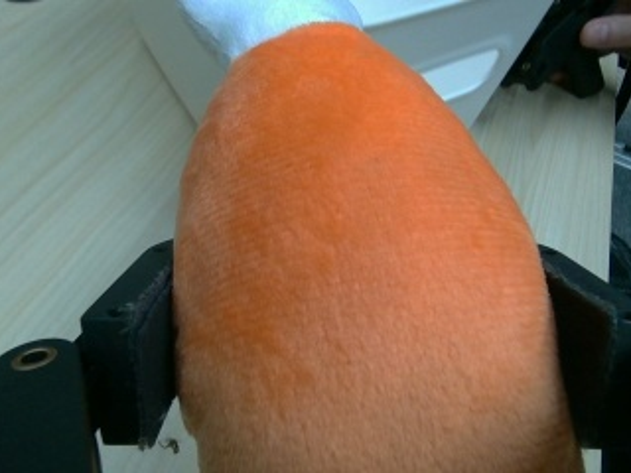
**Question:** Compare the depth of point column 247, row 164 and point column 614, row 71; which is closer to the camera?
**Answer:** point column 247, row 164

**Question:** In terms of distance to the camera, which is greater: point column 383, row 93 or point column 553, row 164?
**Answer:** point column 553, row 164

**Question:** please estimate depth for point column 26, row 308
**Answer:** approximately 228mm

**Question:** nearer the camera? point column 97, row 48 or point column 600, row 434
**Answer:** point column 600, row 434

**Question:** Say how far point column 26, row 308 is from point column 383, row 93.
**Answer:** approximately 236mm

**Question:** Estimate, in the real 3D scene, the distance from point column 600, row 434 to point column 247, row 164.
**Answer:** approximately 72mm

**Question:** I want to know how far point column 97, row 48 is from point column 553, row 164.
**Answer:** approximately 373mm

